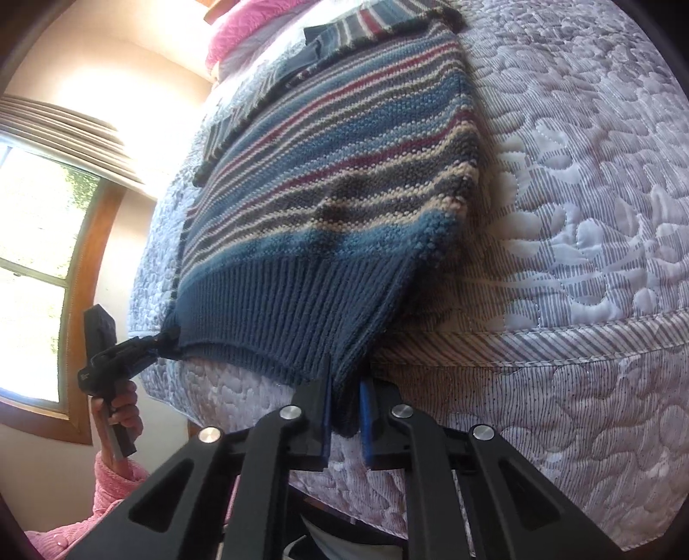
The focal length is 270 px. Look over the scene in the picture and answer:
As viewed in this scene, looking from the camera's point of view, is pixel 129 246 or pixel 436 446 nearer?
pixel 436 446

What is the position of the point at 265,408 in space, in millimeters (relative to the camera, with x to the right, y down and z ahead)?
(-64, 93, 191)

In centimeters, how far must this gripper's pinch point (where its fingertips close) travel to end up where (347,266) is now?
6.1

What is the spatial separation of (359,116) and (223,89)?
33.74 inches

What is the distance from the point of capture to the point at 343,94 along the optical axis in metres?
0.203

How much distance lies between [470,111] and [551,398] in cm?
15.3

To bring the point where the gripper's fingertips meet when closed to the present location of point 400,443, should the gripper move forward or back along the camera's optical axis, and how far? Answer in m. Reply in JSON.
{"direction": "back", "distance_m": 0.060}

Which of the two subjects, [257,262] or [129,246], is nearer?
[257,262]

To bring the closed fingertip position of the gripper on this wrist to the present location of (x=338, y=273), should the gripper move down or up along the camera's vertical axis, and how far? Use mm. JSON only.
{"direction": "up", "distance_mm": 48}

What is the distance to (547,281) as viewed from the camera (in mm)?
88

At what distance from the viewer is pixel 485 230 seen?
0.110 metres

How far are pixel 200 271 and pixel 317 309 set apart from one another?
0.681ft

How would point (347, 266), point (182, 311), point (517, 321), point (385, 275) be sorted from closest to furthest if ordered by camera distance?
1. point (517, 321)
2. point (385, 275)
3. point (347, 266)
4. point (182, 311)

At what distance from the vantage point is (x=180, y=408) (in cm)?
37.1

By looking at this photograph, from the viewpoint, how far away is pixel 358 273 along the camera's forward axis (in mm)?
151

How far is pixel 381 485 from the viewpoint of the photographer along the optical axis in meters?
0.127

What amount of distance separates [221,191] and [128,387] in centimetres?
31.5

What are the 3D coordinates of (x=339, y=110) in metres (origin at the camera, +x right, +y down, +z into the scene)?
(-0.005, -0.165, 0.198)

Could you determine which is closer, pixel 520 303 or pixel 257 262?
pixel 520 303

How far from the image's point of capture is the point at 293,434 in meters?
0.073

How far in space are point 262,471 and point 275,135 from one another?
12.82 inches

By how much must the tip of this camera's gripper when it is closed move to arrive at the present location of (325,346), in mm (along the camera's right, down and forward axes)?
(-13, -4, 26)

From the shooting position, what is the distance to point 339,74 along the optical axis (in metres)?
0.223

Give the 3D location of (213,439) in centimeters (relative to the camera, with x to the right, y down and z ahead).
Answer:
(-4.0, 4.4, 6.3)

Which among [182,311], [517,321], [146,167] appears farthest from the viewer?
[146,167]

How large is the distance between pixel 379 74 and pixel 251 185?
0.606 feet

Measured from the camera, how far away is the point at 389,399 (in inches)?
3.49
